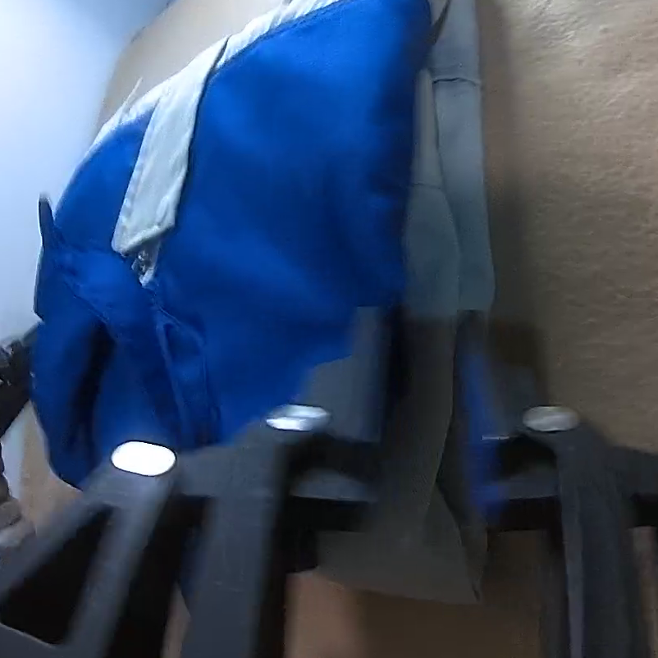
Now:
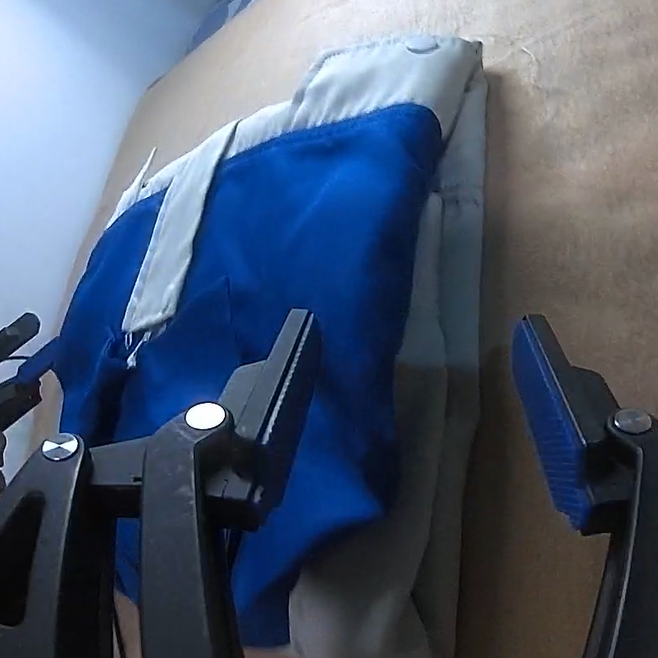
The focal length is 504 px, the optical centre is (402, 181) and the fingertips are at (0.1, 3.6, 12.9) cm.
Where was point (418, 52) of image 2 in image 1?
out of view
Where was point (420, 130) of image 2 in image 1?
[413, 5]
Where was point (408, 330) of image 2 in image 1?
[414, 201]
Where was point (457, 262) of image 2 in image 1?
[458, 138]
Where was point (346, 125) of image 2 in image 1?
[336, 5]
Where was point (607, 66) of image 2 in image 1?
out of view
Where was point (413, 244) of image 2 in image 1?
[413, 112]
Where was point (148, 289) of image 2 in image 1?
[138, 206]
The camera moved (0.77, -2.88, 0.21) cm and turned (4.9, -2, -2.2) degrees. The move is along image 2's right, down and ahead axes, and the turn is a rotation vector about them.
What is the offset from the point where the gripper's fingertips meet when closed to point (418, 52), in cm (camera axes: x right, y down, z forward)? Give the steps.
Match in image 1: out of view, so can't triangulate
Estimated depth ≈ 22.5 cm
Right of the camera = (x - centre x) * depth / focal length = (418 - 402) * 22.5 / 504 = 0.7 cm
Down from the camera = (y - centre y) * depth / focal length = (52 - 181) * 22.5 / 504 = -5.8 cm
Offset = (right, down, depth) - fingertips = (0.7, -5.8, 22.5) - (0.1, 3.6, 12.9) = (0.6, -9.4, 9.6) cm
Between the fingers? no
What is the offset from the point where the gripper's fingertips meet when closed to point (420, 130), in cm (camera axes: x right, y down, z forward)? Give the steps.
Match in image 1: (413, 5)
Lens distortion: too large to triangulate
Estimated depth ≈ 19.5 cm
Right of the camera = (x - centre x) * depth / focal length = (420 - 402) * 19.5 / 504 = 0.7 cm
Down from the camera = (y - centre y) * depth / focal length = (130 - 181) * 19.5 / 504 = -2.0 cm
Offset = (right, down, depth) - fingertips = (0.7, -2.0, 19.5) - (0.1, 3.6, 12.9) = (0.6, -5.6, 6.6) cm
Between the fingers? no
